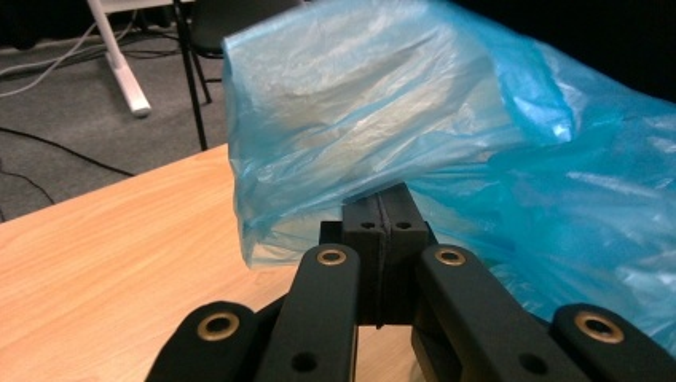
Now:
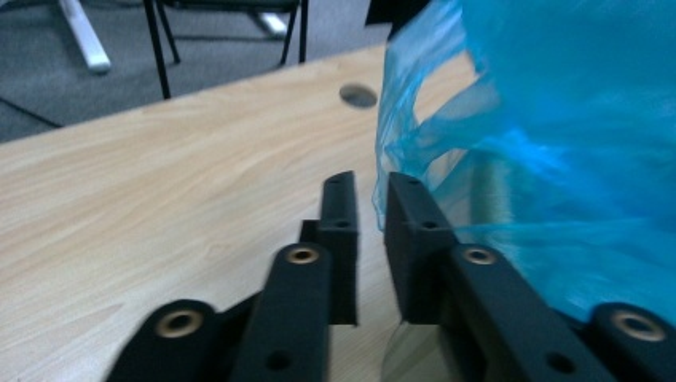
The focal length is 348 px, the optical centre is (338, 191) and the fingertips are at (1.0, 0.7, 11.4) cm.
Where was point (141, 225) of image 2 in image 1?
[200, 257]
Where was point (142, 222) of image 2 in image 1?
[201, 254]
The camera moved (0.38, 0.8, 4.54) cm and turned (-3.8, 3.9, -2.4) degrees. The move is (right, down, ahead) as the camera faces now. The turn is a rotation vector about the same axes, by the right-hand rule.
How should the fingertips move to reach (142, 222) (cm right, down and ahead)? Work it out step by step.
In image 1: (201, 254)
Lens distortion: small
Corrected for the turn = (201, 254) rotated by (3.8, -3.9, 2.4) degrees = (172, 226)
Disparity in x = 172 - 142 = 30 px
Pixels from centre = 172 - 338 = -166 px
Depth = (focal length · move right - pixels from centre · move ahead) / disparity = (348 · 0.38 - (-166) · 4.54) / 30 = (132.24 - (-753.64)) / 30 = 885.88 / 30 = 29.5 cm
Right of the camera = (x - centre x) · depth / focal length = (142 - 338) · 29.5 / 348 = -16.6 cm
Down from the camera = (y - centre y) · depth / focal length = (222 - 191) · 29.5 / 348 = 2.6 cm
From the fingertips = (right, down, depth) - fingertips = (-16.6, 2.6, 29.5) - (1.0, 0.7, 11.4) = (-17.6, 1.9, 18.1) cm
Between the fingers? no
